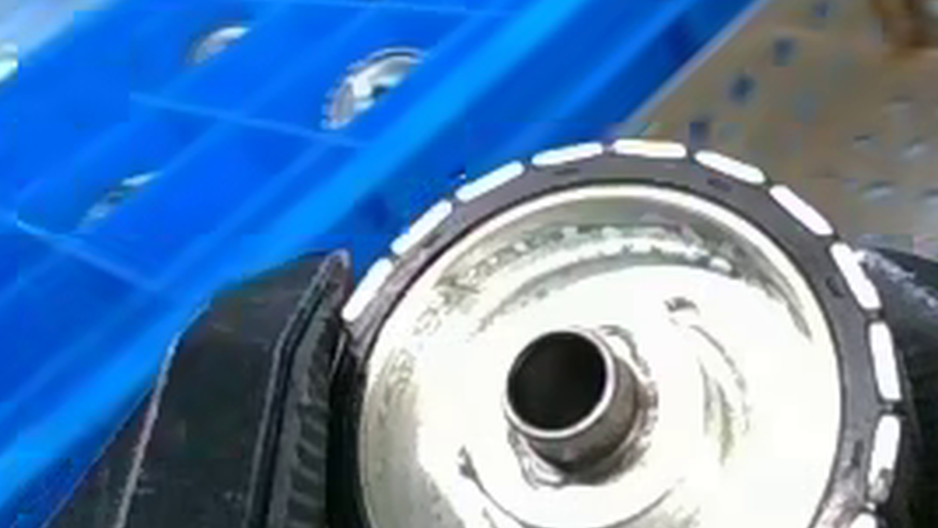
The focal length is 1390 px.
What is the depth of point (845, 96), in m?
0.32
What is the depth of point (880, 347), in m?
0.08
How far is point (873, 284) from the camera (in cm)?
8.8
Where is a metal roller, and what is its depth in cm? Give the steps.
Location: (624, 442)
Opposite edges: (344, 426), (907, 458)
Size in the image = sqrt((907 - 344)^2 + (458 - 426)^2) = 564 px
True size: about 3.4 cm
Depth = focal length * true size / size in the image = 1390 * 3.4 / 564 = 8.4 cm
